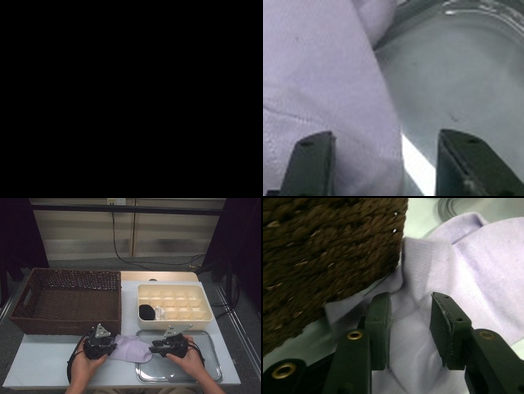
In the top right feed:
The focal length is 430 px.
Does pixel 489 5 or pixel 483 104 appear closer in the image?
pixel 483 104

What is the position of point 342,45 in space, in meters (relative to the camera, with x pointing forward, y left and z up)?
(0.119, 0.014, 0.014)

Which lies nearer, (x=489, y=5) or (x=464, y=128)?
(x=464, y=128)

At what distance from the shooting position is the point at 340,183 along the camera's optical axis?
93 millimetres

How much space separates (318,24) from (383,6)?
0.03 metres

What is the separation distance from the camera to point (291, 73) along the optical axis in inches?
4.28

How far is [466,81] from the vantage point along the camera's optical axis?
0.14m

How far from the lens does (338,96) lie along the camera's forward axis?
104mm

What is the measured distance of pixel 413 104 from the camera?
13.6 cm

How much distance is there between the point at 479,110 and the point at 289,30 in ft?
0.20

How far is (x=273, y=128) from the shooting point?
0.320ft

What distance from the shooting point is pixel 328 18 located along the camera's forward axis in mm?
129

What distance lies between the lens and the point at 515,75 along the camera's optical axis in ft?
0.46

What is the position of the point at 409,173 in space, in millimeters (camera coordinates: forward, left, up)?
(122, -4, -22)

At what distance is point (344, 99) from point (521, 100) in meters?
0.06

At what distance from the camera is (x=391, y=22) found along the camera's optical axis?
153mm

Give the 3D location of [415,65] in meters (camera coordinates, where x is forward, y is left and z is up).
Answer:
(0.145, -0.007, 0.010)

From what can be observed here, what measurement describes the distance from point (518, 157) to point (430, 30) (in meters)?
0.06

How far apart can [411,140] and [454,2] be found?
0.06 meters
